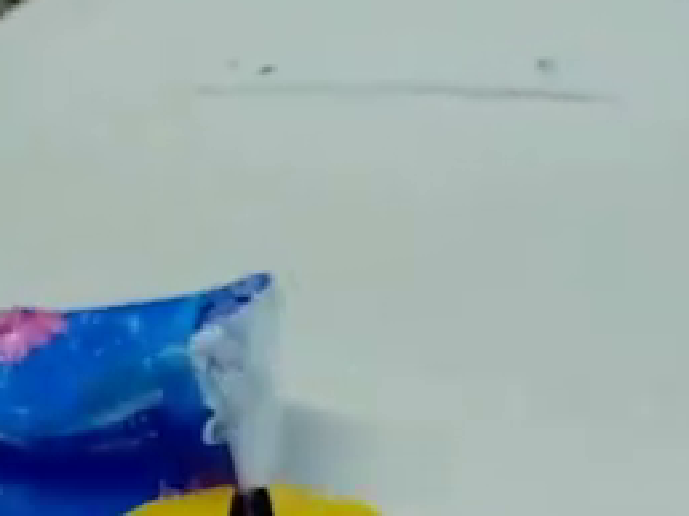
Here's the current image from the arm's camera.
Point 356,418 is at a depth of 19.7 cm.
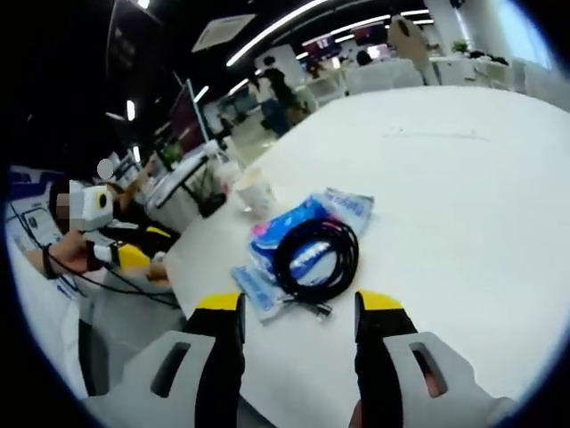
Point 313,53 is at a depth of 261.2 cm.
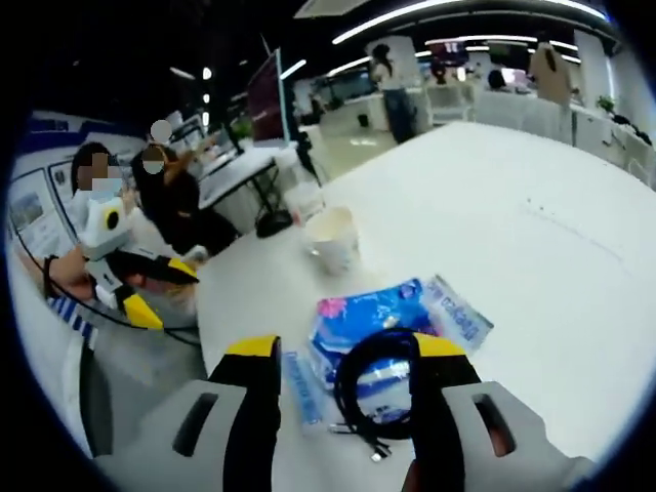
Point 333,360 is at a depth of 18.7 cm.
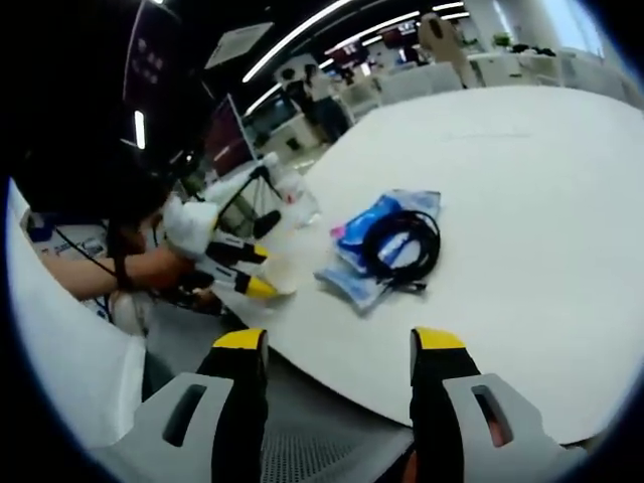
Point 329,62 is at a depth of 293.1 cm.
